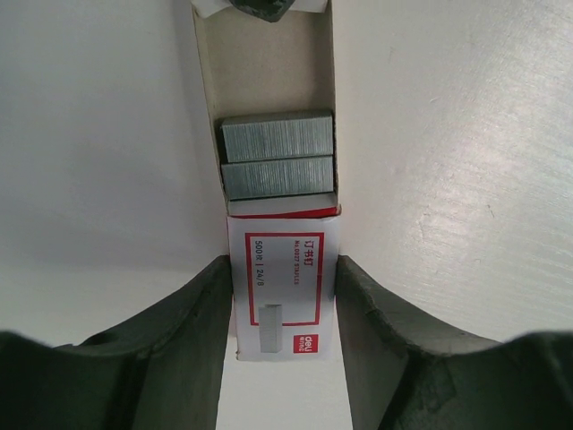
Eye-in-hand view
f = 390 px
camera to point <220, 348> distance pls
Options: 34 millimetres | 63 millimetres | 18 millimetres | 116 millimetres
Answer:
116 millimetres
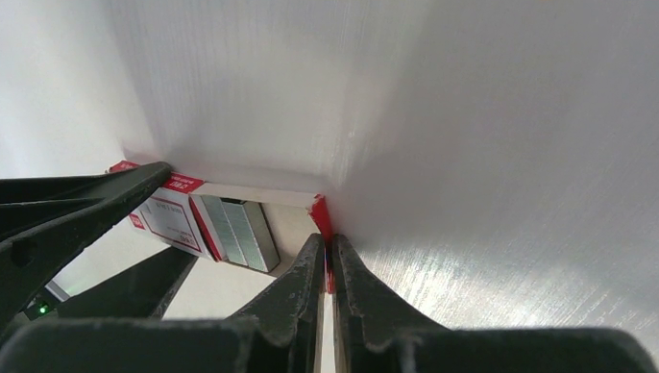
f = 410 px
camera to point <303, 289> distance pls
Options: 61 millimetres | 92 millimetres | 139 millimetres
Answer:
92 millimetres
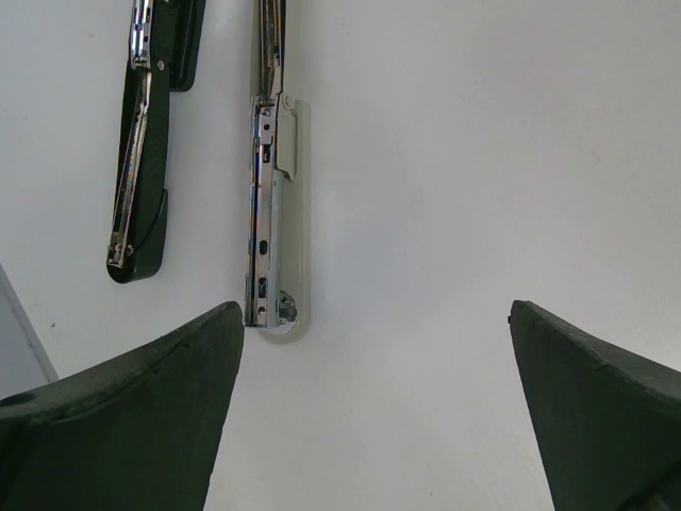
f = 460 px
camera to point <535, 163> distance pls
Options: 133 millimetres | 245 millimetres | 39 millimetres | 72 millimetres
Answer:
245 millimetres
